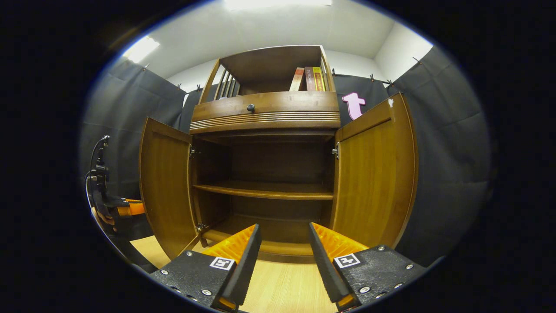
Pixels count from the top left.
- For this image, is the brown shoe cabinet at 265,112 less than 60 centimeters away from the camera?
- yes
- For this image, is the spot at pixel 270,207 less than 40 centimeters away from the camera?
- no
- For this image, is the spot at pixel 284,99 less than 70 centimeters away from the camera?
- yes
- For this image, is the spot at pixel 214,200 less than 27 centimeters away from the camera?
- no
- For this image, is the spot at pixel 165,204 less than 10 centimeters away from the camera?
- no
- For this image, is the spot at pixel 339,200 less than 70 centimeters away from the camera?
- yes
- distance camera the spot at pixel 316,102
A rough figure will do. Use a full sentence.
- The depth of the spot at pixel 316,102 is 41 centimeters.
